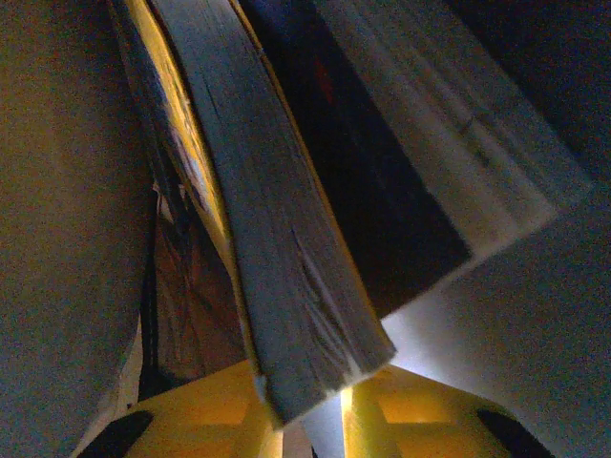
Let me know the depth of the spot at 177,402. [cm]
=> 6.7 centimeters
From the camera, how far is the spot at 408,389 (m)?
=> 0.071 meters
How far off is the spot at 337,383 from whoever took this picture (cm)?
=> 6.6 centimeters
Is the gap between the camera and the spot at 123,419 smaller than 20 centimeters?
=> yes
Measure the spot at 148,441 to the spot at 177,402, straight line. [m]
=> 0.011 meters
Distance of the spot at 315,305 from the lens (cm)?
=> 6.6 centimeters
